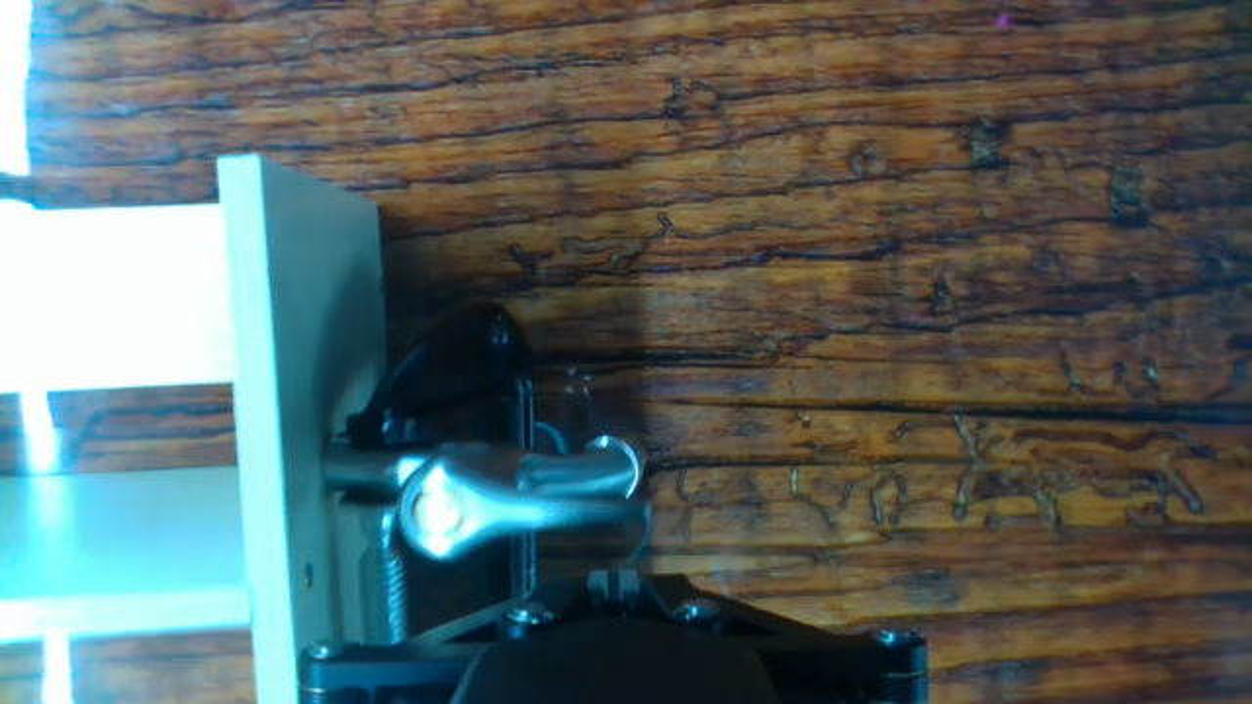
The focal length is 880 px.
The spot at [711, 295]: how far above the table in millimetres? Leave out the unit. 0
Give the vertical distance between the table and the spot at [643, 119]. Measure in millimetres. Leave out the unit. 0
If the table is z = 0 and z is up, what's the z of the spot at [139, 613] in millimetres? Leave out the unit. 170
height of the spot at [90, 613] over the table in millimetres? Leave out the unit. 171
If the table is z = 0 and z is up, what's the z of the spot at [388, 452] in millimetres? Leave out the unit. 135
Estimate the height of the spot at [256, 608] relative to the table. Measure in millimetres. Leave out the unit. 170
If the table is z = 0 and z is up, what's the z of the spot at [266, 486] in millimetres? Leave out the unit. 170
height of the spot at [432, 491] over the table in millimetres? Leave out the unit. 177
